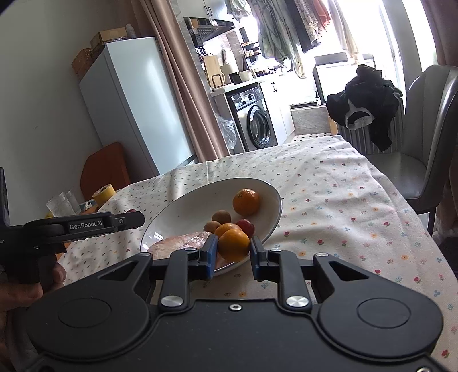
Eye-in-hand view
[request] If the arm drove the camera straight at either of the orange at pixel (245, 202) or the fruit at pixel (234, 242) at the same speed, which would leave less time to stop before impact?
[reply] the fruit
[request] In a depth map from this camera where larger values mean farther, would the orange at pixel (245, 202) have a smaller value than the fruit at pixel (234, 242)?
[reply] no
